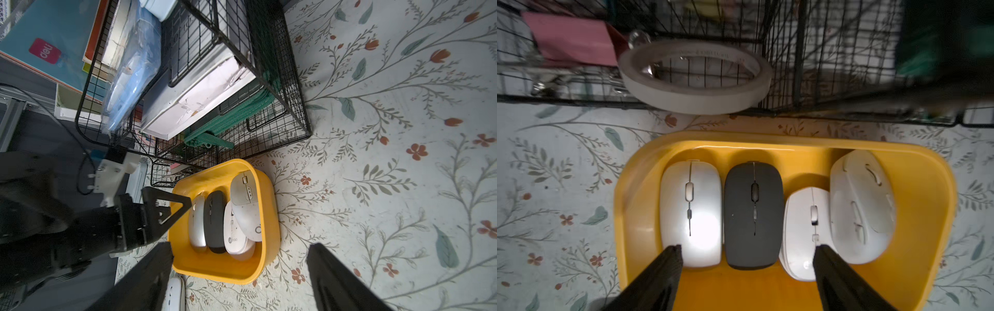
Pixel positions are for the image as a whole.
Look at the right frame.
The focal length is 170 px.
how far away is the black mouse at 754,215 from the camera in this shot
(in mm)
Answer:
159 mm
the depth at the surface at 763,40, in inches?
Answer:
5.7 in
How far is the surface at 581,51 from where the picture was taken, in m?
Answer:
0.111 m
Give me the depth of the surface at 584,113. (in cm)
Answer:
15.5 cm
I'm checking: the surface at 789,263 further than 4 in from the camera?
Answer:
yes
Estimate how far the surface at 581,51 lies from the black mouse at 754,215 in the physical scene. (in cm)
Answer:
16.7 cm
